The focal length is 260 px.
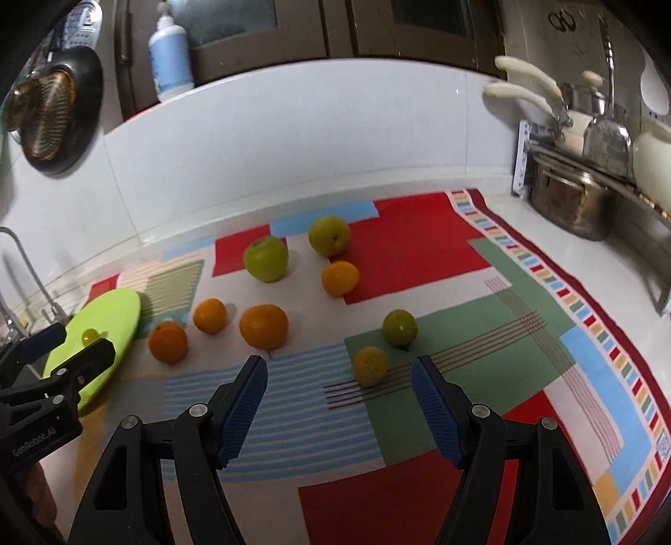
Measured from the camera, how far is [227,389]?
0.083m

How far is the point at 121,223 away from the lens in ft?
1.011

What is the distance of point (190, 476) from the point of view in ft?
0.141

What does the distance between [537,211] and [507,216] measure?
0.332 feet

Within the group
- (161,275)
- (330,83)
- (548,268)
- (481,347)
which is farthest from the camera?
(161,275)

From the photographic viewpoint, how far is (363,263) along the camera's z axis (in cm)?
28.9

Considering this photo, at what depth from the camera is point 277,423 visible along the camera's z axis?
159 mm

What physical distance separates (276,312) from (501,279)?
23.4 cm

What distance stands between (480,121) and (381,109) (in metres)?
0.200

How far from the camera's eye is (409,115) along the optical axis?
1.066 feet

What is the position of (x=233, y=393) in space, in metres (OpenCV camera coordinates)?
(-0.038, 0.038, 0.082)

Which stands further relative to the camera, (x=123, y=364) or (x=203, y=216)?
(x=203, y=216)

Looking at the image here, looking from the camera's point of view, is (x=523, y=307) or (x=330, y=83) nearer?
(x=523, y=307)

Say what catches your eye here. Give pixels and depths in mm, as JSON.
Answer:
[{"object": "small yellow fruit", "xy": [370, 365], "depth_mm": 167}, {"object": "small round green fruit", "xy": [399, 327], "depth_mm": 187}]

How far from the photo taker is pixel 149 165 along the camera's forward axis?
0.900ft

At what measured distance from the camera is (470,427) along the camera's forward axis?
0.066 metres

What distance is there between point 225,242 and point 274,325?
21.4 cm

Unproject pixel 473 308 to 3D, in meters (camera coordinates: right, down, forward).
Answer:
(0.126, 0.019, 0.218)
